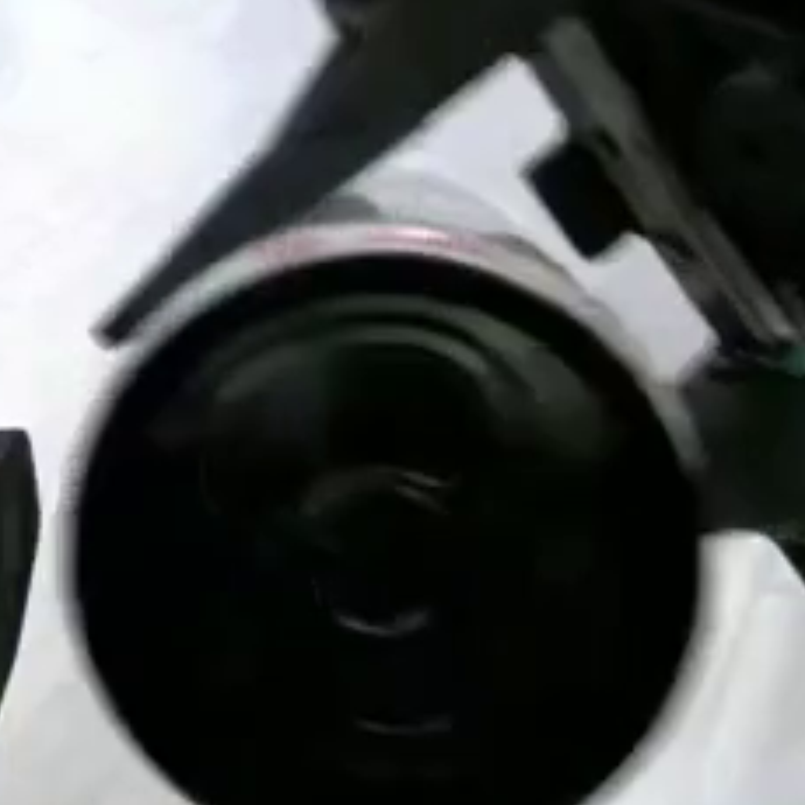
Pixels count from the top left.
### Width across the black can @ column 386, row 512, please. No need to be exact.
Approximately 55 mm

